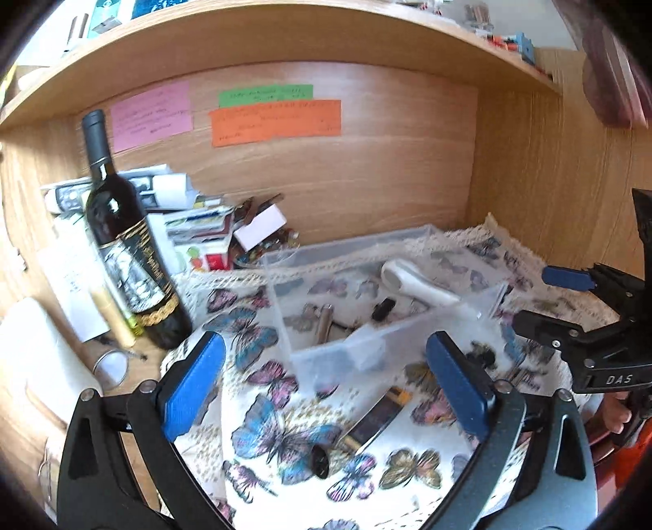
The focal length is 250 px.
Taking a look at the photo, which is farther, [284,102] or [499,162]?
[499,162]

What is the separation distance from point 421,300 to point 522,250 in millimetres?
263

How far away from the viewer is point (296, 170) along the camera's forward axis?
1.274 feet

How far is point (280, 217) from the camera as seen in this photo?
1.140 ft

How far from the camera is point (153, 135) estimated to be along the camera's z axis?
0.920 feet

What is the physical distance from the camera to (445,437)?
0.17 meters

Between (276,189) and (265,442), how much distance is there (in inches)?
14.03

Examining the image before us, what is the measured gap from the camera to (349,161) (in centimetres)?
40.2

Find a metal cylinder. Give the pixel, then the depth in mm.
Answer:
(323, 321), 285 mm

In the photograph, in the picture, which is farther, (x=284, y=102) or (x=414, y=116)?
(x=414, y=116)

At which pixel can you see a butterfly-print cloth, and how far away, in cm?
(285,432), 18.2 cm

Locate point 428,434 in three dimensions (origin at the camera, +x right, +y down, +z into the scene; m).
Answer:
(0.091, 0.153, 0.171)

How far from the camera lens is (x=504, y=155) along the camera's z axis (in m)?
0.37

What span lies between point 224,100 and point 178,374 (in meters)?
0.37

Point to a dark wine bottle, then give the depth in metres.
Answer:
(122, 228), 0.178 metres

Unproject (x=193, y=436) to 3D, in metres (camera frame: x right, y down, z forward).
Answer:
(-0.119, 0.156, 0.161)

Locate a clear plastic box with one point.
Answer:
(285, 294)

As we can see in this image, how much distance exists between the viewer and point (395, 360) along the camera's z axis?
0.24m

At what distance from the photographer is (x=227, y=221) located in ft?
1.01

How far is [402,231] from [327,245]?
117 mm

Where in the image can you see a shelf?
[285, 36]

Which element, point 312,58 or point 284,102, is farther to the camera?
point 284,102
